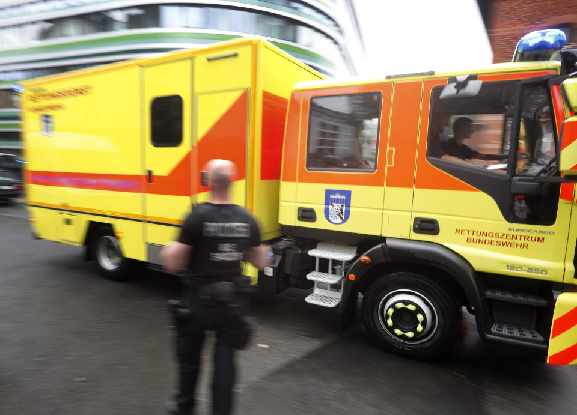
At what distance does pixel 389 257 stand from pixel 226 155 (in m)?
2.13

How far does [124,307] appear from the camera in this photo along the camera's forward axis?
15.6 feet

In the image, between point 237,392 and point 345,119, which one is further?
point 345,119

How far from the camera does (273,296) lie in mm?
5312

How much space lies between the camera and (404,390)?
121 inches

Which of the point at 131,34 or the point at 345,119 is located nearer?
the point at 345,119

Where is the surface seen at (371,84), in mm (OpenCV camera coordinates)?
(837, -1249, 3689)

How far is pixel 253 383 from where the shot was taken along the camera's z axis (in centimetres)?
309

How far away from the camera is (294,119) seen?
4.12 metres

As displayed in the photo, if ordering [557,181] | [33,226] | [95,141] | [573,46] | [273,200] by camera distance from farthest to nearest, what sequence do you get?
[573,46] → [33,226] → [95,141] → [273,200] → [557,181]

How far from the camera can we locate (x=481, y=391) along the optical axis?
3.13m

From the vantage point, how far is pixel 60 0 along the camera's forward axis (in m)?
29.9

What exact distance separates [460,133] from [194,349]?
112 inches

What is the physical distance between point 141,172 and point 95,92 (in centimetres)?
157

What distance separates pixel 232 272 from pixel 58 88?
5.52 metres

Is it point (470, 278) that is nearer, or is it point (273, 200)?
point (470, 278)

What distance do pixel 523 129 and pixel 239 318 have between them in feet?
8.93

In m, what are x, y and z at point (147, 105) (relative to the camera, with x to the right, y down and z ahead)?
(-1.89, -1.37, 4.87)

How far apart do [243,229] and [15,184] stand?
1707 centimetres

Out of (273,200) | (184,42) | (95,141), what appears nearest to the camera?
(273,200)

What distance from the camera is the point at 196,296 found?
2287 mm

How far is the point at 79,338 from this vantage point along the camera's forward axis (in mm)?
3846

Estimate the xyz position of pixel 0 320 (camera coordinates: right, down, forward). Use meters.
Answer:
(-3.35, 1.32, 4.25)
